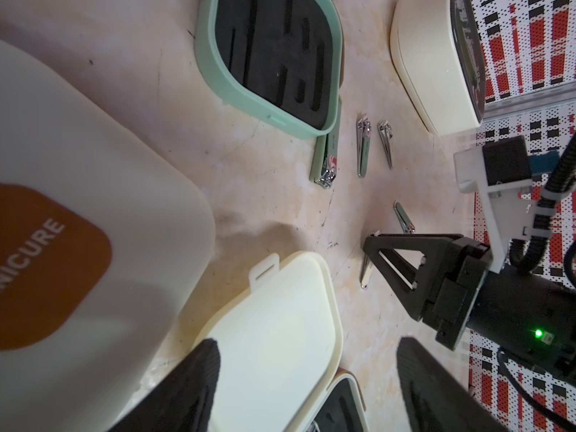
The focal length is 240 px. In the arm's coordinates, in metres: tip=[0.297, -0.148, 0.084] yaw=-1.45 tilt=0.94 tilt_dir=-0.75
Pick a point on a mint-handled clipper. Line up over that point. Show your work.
Mint-handled clipper: at (324, 165)
Spot straight below the gripper: (233, 318)
Offset right in the picture: about 0.076 m
Offset up in the picture: about 0.094 m
Picture right, in the arm's axes = (cos(yaw), sin(yaw)) = (cos(-1.45), sin(-1.45)) = (0.121, -0.993)
Picture up, in the arm's axes = (-sin(yaw), cos(yaw)) = (0.993, 0.121)
Move = offset right * picture right + offset up * picture up = 0.076 * (0.121, -0.993) + 0.094 * (0.993, 0.121) = (0.103, -0.064) m
Goal = tip + move = (0.297, -0.148) + (0.103, -0.064) = (0.400, -0.212) m
Distance to move = sqrt(0.103^2 + (-0.064)^2) = 0.121 m
Already lined up (within 0.02 m)? 0.121 >= 0.02, so no
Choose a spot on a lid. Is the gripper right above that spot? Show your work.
Lid: at (276, 332)
Spot straight below the gripper: (233, 318)
Offset right in the picture: about 0.037 m
Offset up in the picture: about -0.019 m
Picture right, in the arm's axes = (cos(yaw), sin(yaw)) = (cos(-1.45), sin(-1.45)) = (0.121, -0.993)
Picture up, in the arm's axes = (-sin(yaw), cos(yaw)) = (0.993, 0.121)
Move = offset right * picture right + offset up * picture up = 0.037 * (0.121, -0.993) + (-0.019) * (0.993, 0.121) = (-0.014, -0.039) m
Goal = tip + move = (0.297, -0.148) + (-0.014, -0.039) = (0.283, -0.187) m
Distance to move = sqrt((-0.014)^2 + (-0.039)^2) = 0.041 m
Lined up (within 0.02 m)? 0.041 >= 0.02, so no
